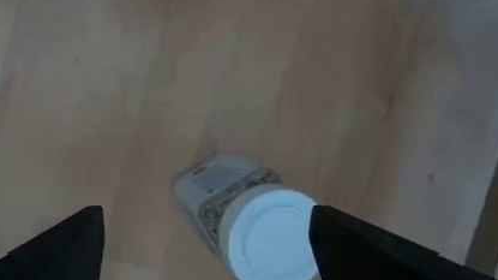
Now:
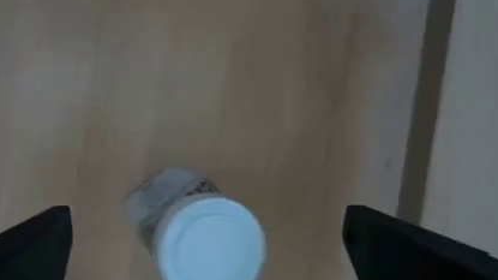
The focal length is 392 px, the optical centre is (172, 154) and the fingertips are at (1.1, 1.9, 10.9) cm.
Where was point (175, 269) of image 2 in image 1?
[243, 257]
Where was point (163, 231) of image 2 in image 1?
[234, 218]
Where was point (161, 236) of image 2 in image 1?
[231, 224]
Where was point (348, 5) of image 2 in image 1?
[415, 9]
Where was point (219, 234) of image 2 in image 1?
[289, 227]
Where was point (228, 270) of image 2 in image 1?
[292, 264]
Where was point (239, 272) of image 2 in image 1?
[301, 266]
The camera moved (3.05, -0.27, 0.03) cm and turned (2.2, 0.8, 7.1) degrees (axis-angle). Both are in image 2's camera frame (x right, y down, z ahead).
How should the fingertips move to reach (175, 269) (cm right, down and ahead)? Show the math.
Same point in image 1: (243, 257)
Lens distortion: small
Without the rotation = (243, 257) rotated by (-2.2, -0.8, -7.1) degrees = (251, 264)
Shift in x = 251 - 175 = 76 px
Pixels from centre = 251 - 172 = 79 px
Depth = (focal length × move right - pixels from centre × move ahead) / shift = (392 × 3.05 - 79 × 0.03) / 76 = (1195.6 - 2.37) / 76 = 1193.23 / 76 = 15.7 cm
Right of the camera = (x - centre x) × depth / focal length = (175 - 172) × 15.7 / 392 = 0.1 cm
Down from the camera = (y - centre y) × depth / focal length = (269 - 154) × 15.7 / 392 = 4.6 cm
Offset = (right, down, depth) - fingertips = (0.1, 4.6, 15.7) - (1.1, 1.9, 10.9) = (-1.0, 2.7, 4.8) cm
Would closing now pinch that exact spot? no
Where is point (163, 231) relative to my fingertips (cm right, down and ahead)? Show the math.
Same point in image 1: (234, 218)
Lens distortion: small
Without the rotation = (234, 218) rotated by (-2.2, -0.8, -7.1) degrees = (237, 225)
Shift in x = 237 - 163 = 74 px
Pixels from centre = 237 - 172 = 65 px
Depth = (focal length × move right - pixels from centre × move ahead) / shift = (392 × 3.05 - 65 × 0.03) / 74 = (1195.6 - 1.95) / 74 = 1193.65 / 74 = 16.1 cm
Right of the camera = (x - centre x) × depth / focal length = (163 - 172) × 16.1 / 392 = -0.4 cm
Down from the camera = (y - centre y) × depth / focal length = (231 - 154) × 16.1 / 392 = 3.2 cm
Offset = (right, down, depth) - fingertips = (-0.4, 3.2, 16.1) - (1.1, 1.9, 10.9) = (-1.5, 1.3, 5.2) cm
Would closing now pinch that exact spot? no
